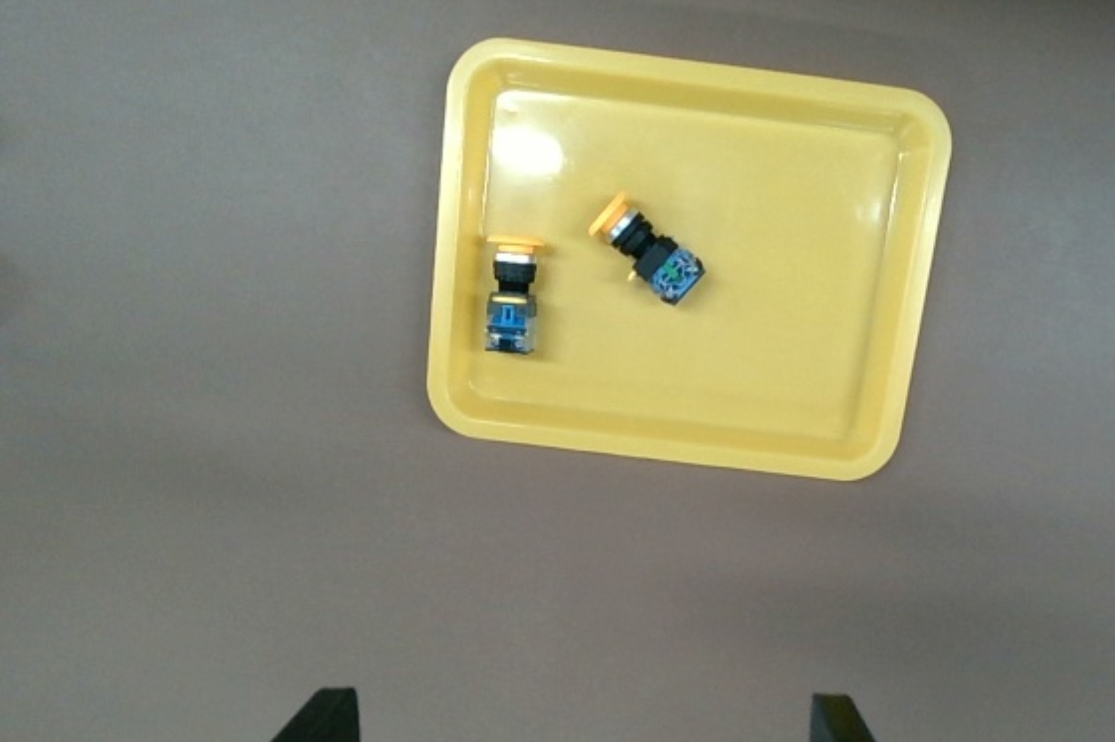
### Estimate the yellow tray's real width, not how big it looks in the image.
33.7 cm

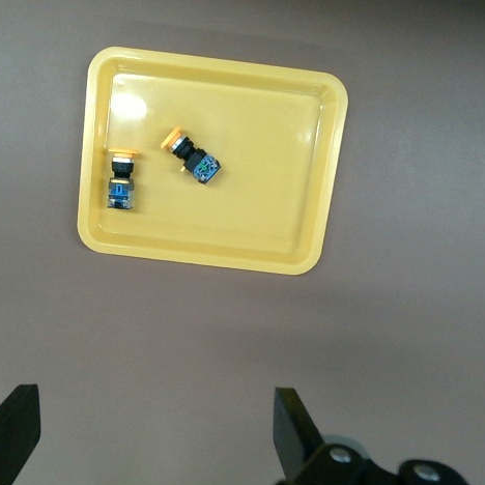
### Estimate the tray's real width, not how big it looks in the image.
33.5 cm

